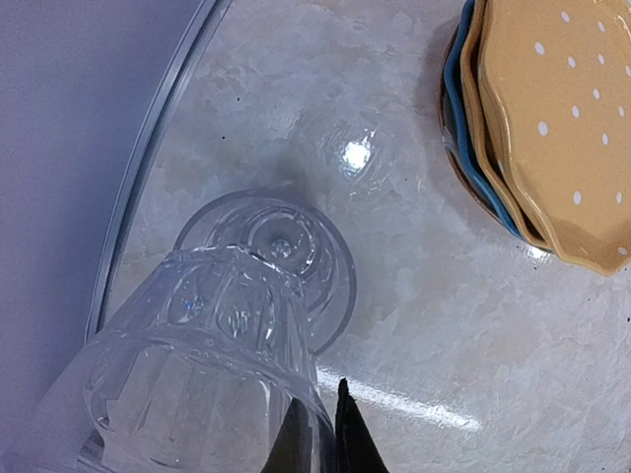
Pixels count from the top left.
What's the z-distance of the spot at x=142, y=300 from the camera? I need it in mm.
241 millimeters.
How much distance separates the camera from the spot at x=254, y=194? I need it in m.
0.230 meters.
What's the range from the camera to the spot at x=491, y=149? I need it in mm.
153 millimeters.
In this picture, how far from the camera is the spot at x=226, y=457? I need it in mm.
269 millimeters.
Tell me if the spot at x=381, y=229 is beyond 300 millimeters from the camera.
No.
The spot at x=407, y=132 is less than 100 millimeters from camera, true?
No.
